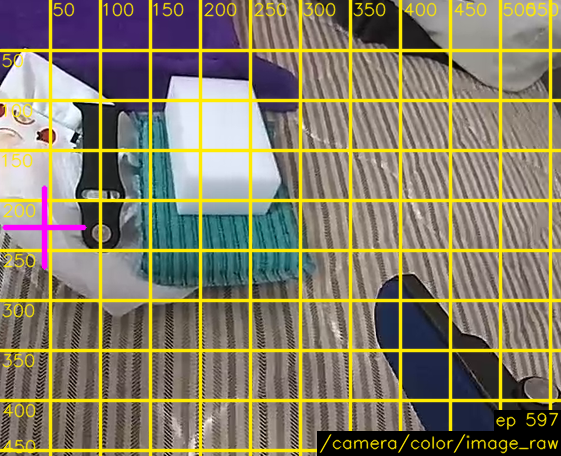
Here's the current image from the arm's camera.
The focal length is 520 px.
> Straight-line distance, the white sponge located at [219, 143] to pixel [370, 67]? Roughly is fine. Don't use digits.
Twenty centimetres
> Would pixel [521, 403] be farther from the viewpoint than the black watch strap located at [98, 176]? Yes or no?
No
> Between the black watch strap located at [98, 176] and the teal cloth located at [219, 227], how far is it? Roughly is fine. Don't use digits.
Seven centimetres
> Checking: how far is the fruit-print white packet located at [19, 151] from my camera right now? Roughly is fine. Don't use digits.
Twenty-five centimetres
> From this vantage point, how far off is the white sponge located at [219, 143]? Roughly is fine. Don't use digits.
Twenty-seven centimetres
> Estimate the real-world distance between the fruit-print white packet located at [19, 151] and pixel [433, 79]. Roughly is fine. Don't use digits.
Thirty-four centimetres
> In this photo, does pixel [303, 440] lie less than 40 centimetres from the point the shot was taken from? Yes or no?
Yes
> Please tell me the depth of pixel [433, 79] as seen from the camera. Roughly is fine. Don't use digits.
Forty-three centimetres
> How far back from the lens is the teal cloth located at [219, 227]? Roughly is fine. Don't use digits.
Twenty-eight centimetres
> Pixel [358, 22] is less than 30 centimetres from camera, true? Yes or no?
No
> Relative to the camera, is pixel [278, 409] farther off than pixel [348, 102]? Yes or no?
No
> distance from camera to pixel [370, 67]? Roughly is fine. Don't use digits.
Forty-two centimetres
